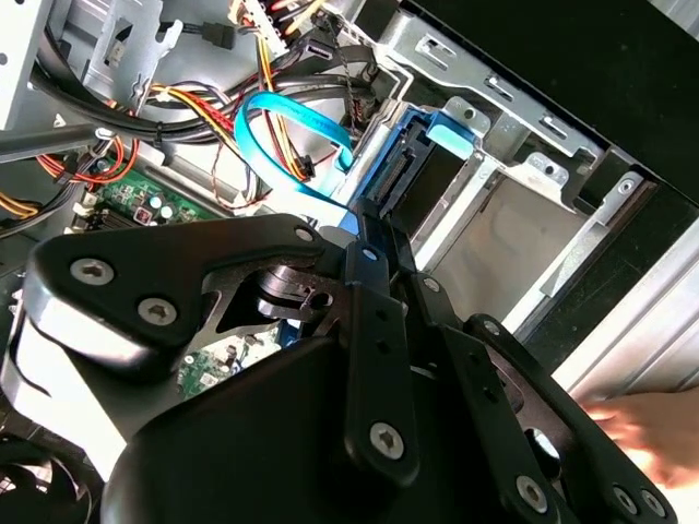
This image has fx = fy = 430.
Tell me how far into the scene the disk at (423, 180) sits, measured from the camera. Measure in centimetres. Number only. 16.1
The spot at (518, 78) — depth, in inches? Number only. 5.1
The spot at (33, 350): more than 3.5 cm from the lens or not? yes
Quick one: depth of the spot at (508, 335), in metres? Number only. 0.123
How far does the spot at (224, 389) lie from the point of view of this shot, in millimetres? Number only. 70
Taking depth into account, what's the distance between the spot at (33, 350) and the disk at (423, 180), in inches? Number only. 5.1
